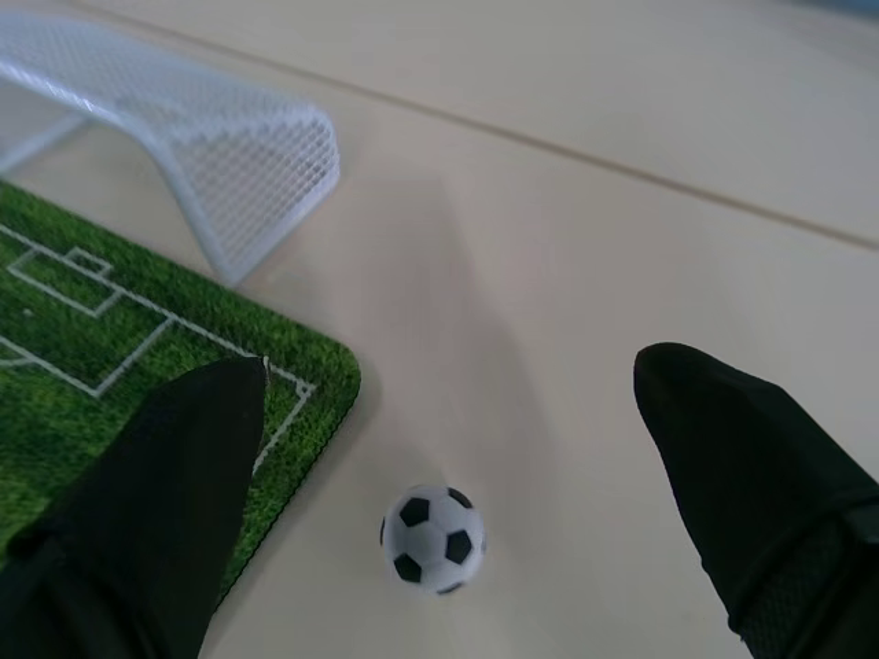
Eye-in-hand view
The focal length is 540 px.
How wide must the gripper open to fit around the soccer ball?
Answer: 0.9 inches.
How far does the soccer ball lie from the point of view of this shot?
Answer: 4.6 inches.
